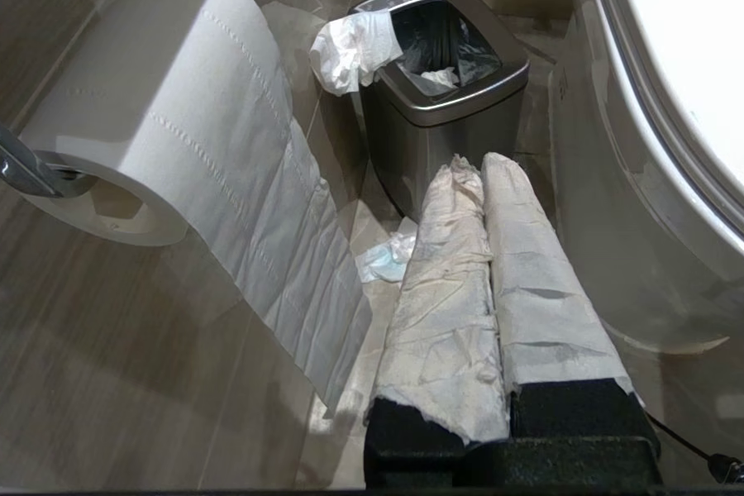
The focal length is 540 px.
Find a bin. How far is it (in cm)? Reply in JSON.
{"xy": [431, 121], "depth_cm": 61.9}
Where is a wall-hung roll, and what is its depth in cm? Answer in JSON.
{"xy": [163, 116], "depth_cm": 16.6}
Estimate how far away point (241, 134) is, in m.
0.208
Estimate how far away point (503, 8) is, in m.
1.129
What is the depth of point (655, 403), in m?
0.672
